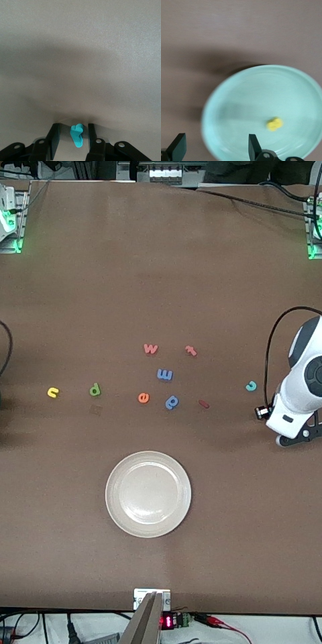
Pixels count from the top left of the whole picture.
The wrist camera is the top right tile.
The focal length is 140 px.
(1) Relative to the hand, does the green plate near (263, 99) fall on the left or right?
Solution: Right.
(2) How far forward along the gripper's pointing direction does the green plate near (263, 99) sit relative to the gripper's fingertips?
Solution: 8 centimetres.
